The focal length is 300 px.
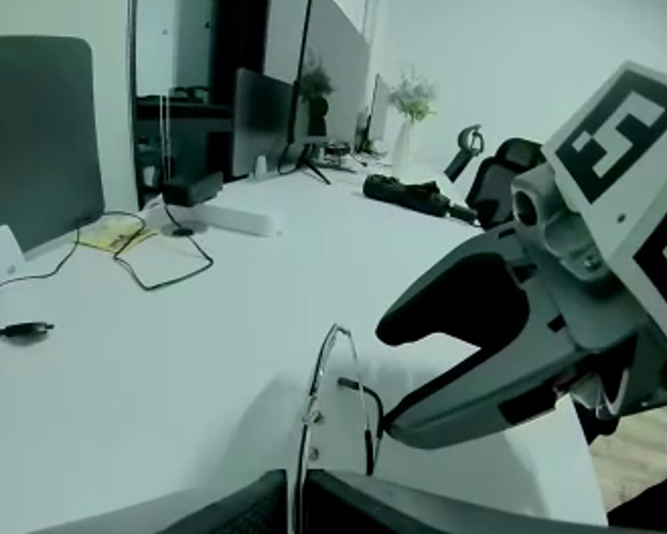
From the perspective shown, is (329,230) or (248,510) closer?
(248,510)

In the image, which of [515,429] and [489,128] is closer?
[515,429]

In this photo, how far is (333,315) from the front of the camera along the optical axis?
0.948 ft

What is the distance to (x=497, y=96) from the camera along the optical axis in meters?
2.52

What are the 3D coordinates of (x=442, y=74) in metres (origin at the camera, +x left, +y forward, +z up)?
(-0.980, 2.551, 1.720)

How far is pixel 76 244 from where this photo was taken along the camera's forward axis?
32.8cm

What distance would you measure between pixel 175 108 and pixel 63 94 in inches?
29.76

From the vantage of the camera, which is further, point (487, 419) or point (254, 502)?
point (487, 419)

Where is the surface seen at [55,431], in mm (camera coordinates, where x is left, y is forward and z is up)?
(168, 123, -94)

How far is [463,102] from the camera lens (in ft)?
8.55

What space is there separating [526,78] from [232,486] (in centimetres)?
341.1

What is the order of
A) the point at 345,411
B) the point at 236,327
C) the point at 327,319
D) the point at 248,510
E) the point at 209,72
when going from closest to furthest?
the point at 248,510, the point at 345,411, the point at 236,327, the point at 327,319, the point at 209,72

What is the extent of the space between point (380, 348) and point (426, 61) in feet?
10.06

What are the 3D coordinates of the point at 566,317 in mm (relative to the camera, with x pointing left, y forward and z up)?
(-96, 111, -17)

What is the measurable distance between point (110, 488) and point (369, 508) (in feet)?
0.46

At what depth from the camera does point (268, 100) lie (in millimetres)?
780

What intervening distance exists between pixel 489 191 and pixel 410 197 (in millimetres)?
1136

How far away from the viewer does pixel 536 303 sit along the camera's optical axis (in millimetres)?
126

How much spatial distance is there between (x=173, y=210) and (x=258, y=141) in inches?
16.59

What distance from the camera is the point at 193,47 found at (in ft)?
4.78

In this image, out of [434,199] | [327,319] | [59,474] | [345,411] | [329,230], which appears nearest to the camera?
[59,474]

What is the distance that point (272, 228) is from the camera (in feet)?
1.44

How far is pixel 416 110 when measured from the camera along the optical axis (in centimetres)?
108.0
